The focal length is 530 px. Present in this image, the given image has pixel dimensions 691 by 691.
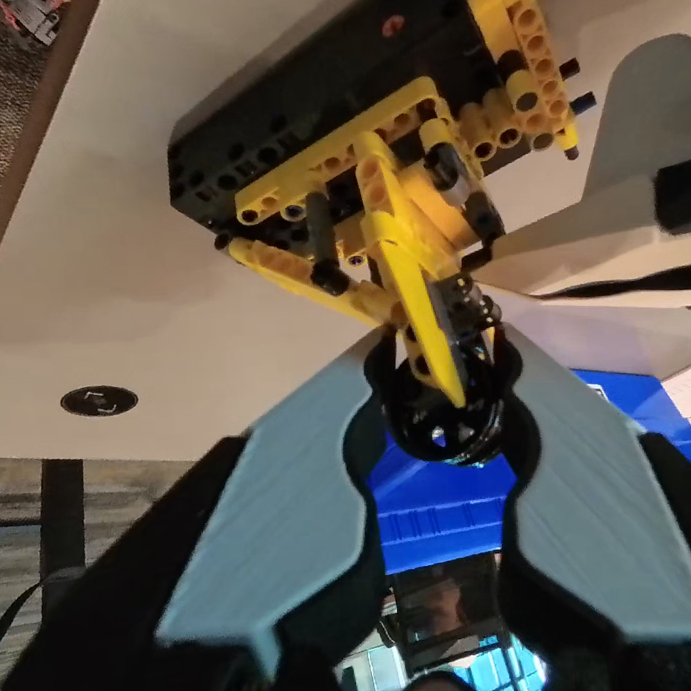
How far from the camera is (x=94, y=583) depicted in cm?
7.5

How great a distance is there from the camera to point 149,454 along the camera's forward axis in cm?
39.0

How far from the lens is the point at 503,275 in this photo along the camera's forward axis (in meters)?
0.148

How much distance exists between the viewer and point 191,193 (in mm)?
170

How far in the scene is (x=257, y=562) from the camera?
7.3cm

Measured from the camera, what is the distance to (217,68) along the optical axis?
173 mm

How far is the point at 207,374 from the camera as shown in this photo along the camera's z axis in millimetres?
316

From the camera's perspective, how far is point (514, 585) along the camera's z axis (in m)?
0.067
